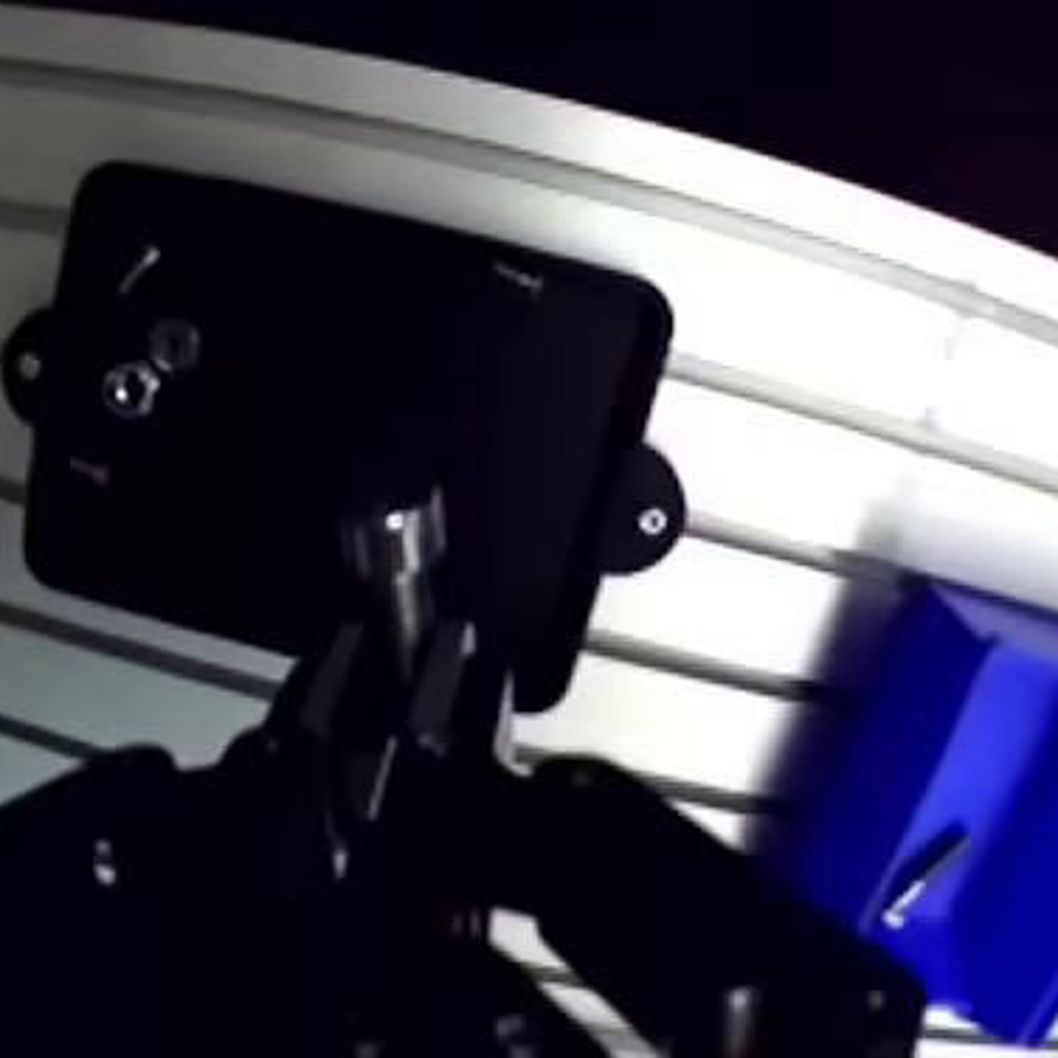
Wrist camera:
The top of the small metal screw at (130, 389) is 1.5 cm above the table.
